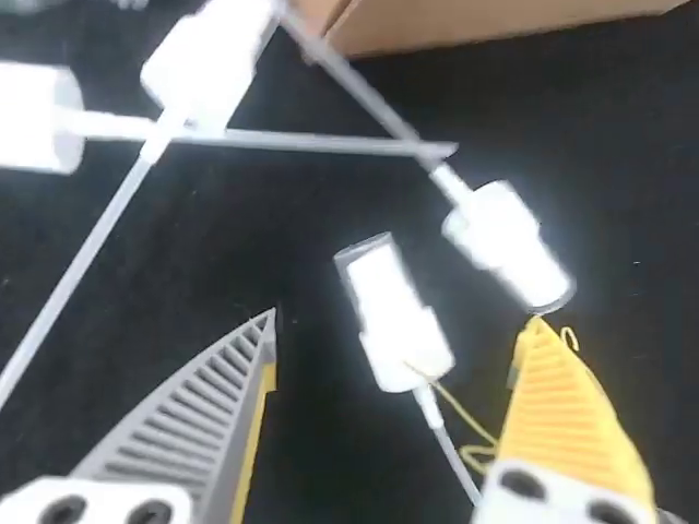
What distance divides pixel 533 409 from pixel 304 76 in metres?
0.122

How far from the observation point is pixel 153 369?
146 mm

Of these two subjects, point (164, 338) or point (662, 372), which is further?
point (662, 372)

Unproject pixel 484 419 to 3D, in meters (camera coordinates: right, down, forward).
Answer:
(0.053, 0.059, 0.178)

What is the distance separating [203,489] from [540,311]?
14.6cm

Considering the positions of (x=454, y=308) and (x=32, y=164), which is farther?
(x=454, y=308)

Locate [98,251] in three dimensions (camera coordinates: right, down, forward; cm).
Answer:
(-6.9, -0.1, 14.3)

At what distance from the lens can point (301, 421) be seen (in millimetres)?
158

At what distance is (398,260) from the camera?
17.0cm

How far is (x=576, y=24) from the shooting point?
201 mm

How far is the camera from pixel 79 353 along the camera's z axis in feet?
0.460

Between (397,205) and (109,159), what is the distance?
0.092 metres

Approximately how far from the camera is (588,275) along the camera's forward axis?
199 mm

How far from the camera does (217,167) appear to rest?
0.505ft

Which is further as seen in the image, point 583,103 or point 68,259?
point 583,103

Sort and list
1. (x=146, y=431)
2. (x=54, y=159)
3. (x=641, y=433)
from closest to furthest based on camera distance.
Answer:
(x=146, y=431), (x=54, y=159), (x=641, y=433)

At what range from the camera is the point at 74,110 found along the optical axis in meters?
0.141

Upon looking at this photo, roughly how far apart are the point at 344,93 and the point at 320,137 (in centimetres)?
1.8

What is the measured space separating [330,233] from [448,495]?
0.100m

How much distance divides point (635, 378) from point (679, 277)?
49mm

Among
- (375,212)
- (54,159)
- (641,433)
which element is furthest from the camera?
(641,433)

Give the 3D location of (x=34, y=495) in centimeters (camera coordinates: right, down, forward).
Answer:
(-4.3, 3.4, 7.1)

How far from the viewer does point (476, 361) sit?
178 millimetres
